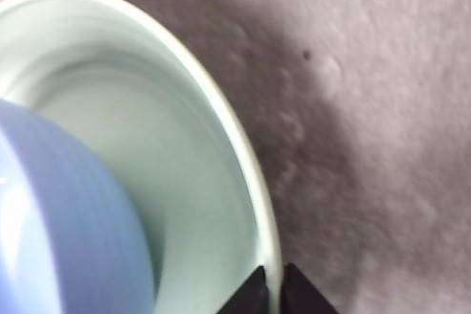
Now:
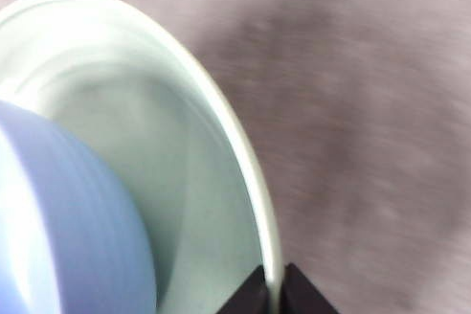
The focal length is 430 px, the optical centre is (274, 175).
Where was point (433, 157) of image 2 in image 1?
hidden
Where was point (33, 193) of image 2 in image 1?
moved
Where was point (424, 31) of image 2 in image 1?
out of view
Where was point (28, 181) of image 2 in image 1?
moved
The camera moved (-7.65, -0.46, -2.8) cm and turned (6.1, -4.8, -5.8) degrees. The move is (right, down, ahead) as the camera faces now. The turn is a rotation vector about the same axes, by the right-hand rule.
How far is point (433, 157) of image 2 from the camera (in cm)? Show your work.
Match in image 1: hidden, so can't triangulate
Depth by eye ≈ 19.1 cm
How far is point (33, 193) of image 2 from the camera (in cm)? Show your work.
Match in image 1: it moved, so can't triangulate
Depth by eye ≈ 11.7 cm
